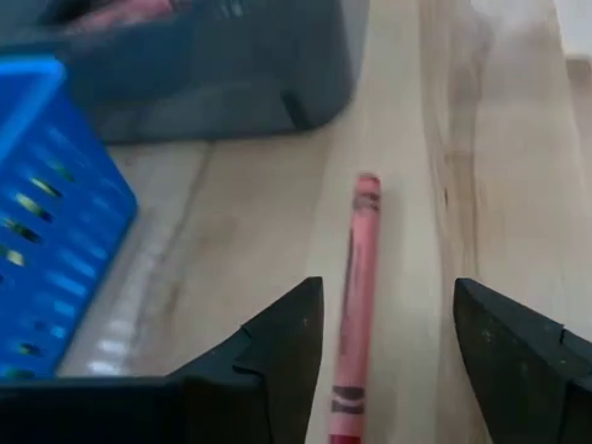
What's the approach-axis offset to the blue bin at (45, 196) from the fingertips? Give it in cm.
Still 1.4 centimetres.
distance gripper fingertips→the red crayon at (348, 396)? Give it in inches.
Something like 1.1 inches.
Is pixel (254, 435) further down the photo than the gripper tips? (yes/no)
Yes.
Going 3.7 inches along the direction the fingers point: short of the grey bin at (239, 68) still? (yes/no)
No
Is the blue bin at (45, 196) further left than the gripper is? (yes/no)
Yes
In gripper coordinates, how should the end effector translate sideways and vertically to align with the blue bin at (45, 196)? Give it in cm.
Shift 10.0 centimetres to the left and 2.4 centimetres up.
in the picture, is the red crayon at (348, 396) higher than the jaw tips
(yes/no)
No.
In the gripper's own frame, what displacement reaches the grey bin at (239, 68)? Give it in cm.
Using the gripper's own axes, the move from the fingertips to the grey bin at (239, 68) is 4.8 centimetres to the left, 5.9 centimetres up and 4.6 centimetres forward.
